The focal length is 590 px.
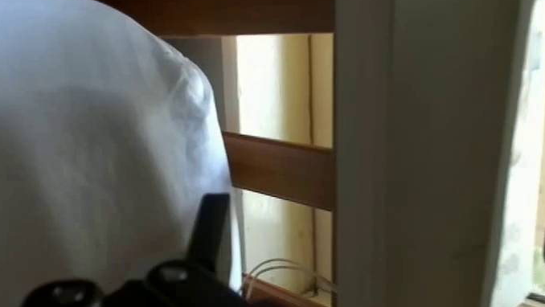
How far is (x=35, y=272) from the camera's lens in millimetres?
261

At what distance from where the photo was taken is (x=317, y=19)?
1.035 ft

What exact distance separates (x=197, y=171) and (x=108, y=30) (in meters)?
0.09

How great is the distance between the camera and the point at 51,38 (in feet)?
0.94

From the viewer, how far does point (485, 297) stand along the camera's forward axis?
0.27 meters

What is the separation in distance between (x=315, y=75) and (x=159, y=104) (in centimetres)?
23.5

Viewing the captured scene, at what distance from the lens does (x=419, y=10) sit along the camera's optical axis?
0.22 metres

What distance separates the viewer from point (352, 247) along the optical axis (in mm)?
273

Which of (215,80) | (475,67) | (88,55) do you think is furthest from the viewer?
(215,80)

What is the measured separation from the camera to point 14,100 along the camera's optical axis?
0.26 m

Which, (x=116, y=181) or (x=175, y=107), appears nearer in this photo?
(x=116, y=181)

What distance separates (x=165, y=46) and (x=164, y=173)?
0.08 m

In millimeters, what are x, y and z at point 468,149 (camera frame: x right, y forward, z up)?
(84, 252, 2)

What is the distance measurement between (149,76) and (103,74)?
2.9 centimetres

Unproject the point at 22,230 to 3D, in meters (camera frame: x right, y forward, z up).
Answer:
(-0.107, 0.255, -0.033)

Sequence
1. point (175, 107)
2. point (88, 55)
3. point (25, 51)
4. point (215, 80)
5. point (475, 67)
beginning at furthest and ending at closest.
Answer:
point (215, 80)
point (175, 107)
point (88, 55)
point (25, 51)
point (475, 67)

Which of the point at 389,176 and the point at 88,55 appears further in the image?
the point at 88,55

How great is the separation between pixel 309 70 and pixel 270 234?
149 mm

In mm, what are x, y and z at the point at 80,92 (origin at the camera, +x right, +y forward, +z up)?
(-91, 282, 29)

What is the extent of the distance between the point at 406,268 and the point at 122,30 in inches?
7.69

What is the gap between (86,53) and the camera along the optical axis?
295 mm

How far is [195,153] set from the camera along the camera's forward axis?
0.33m

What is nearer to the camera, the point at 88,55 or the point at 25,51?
the point at 25,51
